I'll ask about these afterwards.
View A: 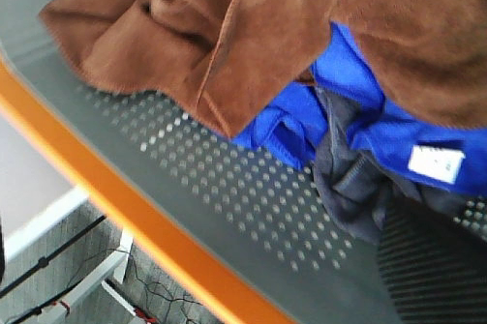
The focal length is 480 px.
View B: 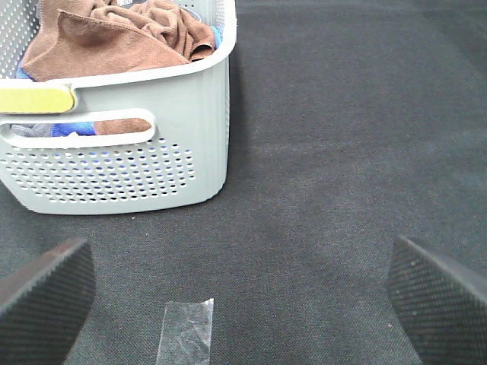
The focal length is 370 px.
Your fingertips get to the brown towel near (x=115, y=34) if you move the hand 14.7cm left, 5.9cm up and 38.3cm forward.
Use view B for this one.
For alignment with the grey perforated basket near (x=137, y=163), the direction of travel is left.
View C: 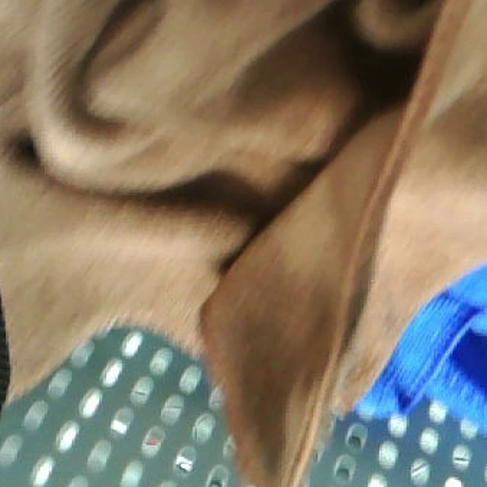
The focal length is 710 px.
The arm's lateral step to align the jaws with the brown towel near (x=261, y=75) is 0.4cm left.
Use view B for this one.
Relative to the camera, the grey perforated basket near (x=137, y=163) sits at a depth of 34.1cm.
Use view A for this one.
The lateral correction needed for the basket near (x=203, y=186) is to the right.
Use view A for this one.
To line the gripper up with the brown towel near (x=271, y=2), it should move 5.2cm right and 2.9cm up.
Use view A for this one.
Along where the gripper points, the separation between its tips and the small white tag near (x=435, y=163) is 15.8cm.
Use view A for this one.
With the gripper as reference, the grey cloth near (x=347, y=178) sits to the right.
